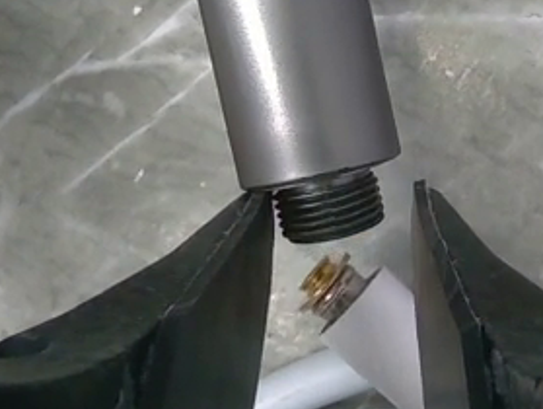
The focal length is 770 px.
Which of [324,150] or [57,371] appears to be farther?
[324,150]

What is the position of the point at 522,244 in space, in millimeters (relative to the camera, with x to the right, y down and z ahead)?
(69, 11, 206)

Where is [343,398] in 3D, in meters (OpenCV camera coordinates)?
(0.020, 0.053, 0.218)

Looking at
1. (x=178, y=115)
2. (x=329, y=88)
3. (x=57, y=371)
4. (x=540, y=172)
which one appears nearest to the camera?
(x=57, y=371)

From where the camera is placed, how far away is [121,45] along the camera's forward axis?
0.778ft

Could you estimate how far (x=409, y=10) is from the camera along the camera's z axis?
21.3cm

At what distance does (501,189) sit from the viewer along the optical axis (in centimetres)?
20.7

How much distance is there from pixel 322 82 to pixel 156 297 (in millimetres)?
56

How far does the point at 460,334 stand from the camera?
80 millimetres

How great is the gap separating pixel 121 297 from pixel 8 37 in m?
0.176

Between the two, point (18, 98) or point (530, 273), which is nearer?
point (530, 273)

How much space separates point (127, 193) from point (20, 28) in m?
0.064

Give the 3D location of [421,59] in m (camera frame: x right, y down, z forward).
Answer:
(0.043, -0.041, 0.212)

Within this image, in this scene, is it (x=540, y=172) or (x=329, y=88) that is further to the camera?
(x=540, y=172)

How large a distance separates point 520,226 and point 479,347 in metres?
0.139

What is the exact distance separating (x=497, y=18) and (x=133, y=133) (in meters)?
0.113

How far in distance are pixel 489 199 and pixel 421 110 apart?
1.24 inches

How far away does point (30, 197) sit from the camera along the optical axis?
0.807 ft

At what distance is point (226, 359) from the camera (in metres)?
0.113

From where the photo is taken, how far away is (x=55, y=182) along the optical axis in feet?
0.799

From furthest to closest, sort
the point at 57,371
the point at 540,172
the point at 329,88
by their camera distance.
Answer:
the point at 540,172 → the point at 329,88 → the point at 57,371

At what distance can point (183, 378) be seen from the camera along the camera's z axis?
0.297 ft

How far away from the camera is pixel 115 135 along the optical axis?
0.781 ft
